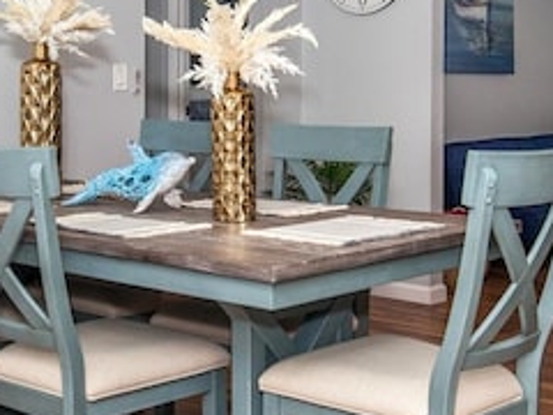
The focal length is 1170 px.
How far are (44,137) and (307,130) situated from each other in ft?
2.71

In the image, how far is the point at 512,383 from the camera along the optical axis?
254cm

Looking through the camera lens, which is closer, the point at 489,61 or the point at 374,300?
the point at 374,300

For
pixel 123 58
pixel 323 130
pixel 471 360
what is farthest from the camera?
pixel 123 58

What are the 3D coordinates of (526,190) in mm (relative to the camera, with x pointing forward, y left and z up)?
(2324, -488, 35)

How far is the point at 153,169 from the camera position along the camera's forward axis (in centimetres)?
318

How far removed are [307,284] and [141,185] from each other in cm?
101

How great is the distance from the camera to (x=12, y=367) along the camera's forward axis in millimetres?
2634

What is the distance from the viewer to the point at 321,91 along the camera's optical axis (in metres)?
6.15

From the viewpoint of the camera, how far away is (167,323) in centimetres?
324

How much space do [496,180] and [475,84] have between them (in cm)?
569

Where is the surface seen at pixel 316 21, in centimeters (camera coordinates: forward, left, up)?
(617, -21, 98)

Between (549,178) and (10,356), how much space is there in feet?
4.13

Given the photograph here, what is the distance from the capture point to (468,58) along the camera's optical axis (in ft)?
25.2

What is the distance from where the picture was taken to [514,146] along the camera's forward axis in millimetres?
7472

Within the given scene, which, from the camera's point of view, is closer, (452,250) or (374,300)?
(452,250)

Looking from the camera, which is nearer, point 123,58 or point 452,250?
point 452,250

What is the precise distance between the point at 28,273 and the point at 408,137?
2.75 m

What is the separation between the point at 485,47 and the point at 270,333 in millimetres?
5527

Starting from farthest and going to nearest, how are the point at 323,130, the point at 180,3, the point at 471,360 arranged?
the point at 180,3 → the point at 323,130 → the point at 471,360

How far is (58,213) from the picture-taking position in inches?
122

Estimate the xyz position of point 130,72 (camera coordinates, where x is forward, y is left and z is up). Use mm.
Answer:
(5237, 662, 610)

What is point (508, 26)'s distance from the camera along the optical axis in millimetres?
8026
